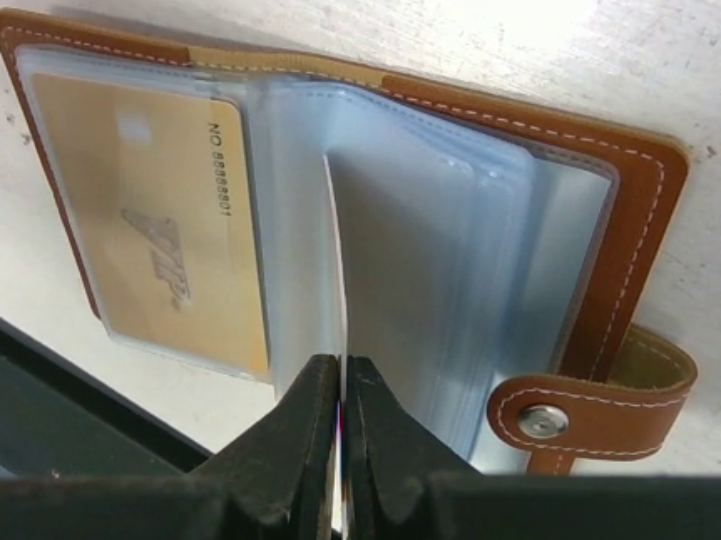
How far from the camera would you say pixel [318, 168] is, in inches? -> Seen from the camera, pixel [318, 168] lies at a depth of 5.7 in.
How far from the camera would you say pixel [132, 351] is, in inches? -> Seen from the camera, pixel [132, 351] lies at a depth of 9.8 in.
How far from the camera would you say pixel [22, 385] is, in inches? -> Seen from the camera, pixel [22, 385] lies at a depth of 12.7 in.
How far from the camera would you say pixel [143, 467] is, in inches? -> Seen from the camera, pixel [143, 467] lies at a depth of 12.0 in.
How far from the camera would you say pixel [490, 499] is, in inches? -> Seen from the camera, pixel [490, 499] lies at a depth of 1.3 in.
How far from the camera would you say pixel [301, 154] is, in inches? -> Seen from the camera, pixel [301, 154] lies at a depth of 5.7 in.
